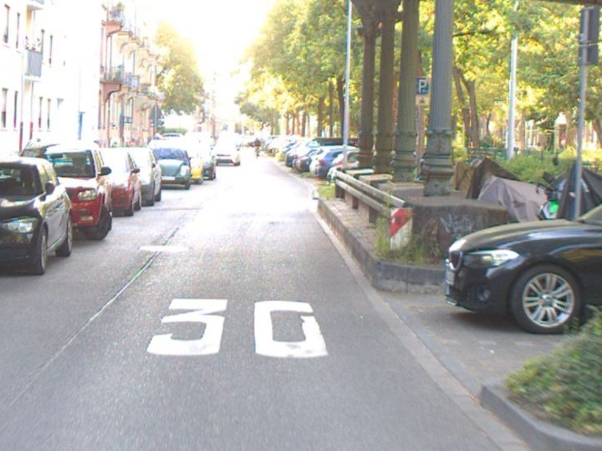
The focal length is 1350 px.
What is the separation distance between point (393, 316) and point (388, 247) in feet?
9.95

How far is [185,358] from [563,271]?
3.85 metres

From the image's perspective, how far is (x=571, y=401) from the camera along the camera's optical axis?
7771mm

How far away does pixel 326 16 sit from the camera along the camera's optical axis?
46.3 m

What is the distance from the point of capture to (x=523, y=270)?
1263 centimetres

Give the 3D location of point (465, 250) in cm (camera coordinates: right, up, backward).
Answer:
(156, -22, -1306)

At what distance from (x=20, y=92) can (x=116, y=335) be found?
39.2 meters

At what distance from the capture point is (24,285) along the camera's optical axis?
16169 millimetres

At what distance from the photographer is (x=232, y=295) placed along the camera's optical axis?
50.3 ft

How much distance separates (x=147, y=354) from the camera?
10907mm

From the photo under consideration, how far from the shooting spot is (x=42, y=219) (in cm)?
1711

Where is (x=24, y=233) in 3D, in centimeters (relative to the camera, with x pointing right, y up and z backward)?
(-351, -10, -1700)

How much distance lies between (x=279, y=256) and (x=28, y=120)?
1350 inches

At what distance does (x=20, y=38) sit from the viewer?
49.5 meters

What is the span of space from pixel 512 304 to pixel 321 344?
7.11 ft

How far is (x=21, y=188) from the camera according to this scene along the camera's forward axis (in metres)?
19.9

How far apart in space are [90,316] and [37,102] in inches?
1693

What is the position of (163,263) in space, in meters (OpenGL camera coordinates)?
(-1.95, -0.52, -19.10)
